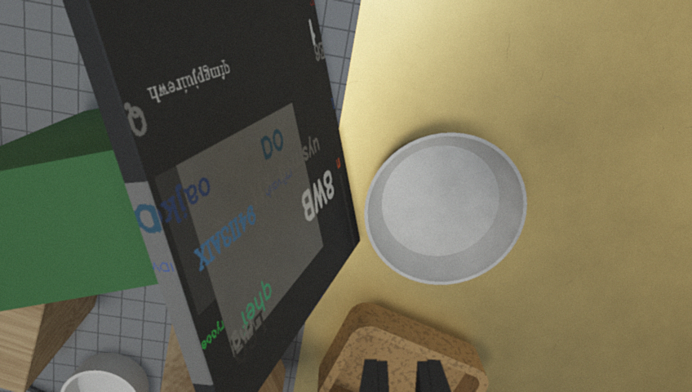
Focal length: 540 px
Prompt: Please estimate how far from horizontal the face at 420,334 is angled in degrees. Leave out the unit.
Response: 90

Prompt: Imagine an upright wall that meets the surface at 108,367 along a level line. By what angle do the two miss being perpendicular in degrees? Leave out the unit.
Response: 89

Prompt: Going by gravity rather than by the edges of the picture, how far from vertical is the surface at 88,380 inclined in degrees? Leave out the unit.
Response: 90

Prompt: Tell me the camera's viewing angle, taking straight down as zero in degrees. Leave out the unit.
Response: 20

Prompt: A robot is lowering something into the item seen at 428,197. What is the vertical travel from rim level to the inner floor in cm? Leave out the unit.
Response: 1.5

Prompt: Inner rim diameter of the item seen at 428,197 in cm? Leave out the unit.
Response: 8.0

